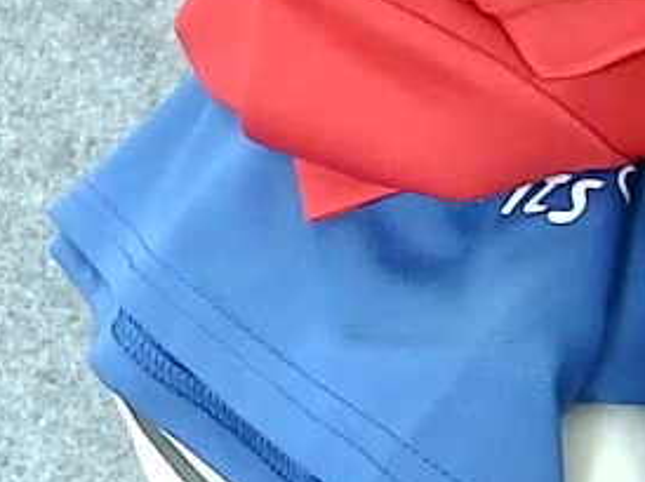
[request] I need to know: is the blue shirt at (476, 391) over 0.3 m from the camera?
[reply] no
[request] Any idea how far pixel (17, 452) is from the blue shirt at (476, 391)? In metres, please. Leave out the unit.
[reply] 0.194
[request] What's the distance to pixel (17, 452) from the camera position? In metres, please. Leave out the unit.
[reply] 0.340
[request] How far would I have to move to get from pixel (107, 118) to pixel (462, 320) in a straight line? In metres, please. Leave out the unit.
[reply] 0.178
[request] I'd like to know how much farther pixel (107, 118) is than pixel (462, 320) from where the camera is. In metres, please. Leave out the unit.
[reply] 0.136
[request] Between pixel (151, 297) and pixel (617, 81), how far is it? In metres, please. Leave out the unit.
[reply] 0.128
